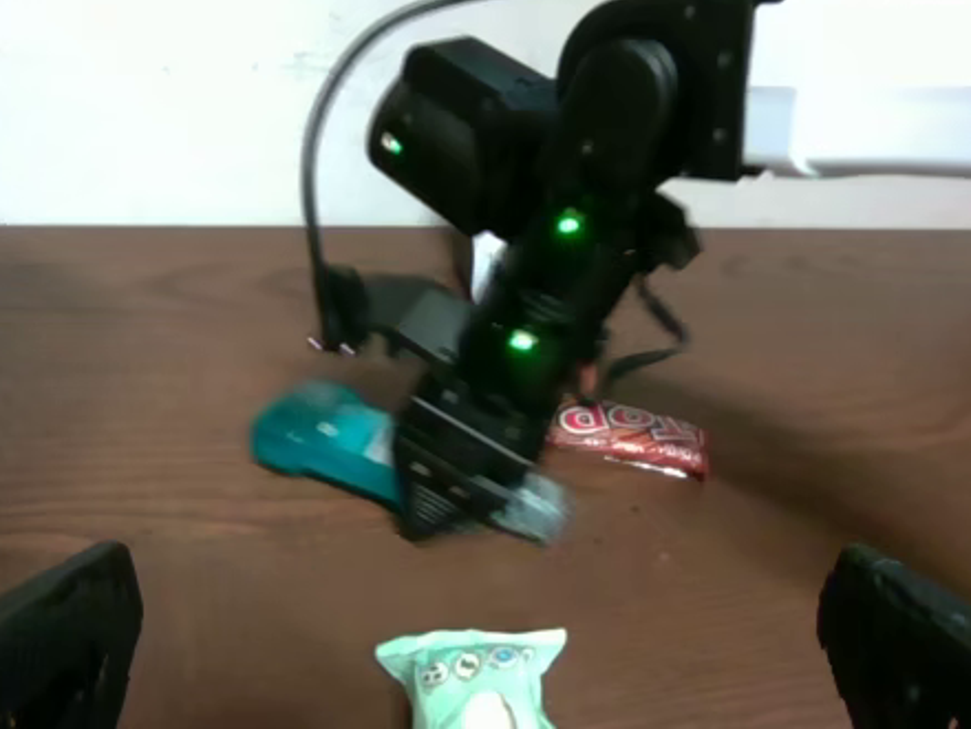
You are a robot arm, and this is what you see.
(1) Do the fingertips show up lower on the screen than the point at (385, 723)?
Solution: No.
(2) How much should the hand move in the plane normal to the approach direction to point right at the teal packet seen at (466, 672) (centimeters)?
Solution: Left 0.3 centimeters; down 19.1 centimeters.
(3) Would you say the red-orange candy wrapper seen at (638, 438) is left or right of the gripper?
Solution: Right.
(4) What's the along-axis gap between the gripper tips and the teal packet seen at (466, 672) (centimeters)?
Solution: 13.8 centimeters.
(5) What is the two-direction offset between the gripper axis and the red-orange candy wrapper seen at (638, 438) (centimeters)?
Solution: Right 10.7 centimeters; down 19.6 centimeters.
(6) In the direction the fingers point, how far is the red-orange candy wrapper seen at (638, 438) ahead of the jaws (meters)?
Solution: 0.319 meters.
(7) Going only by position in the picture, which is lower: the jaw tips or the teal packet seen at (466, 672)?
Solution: The teal packet seen at (466, 672).
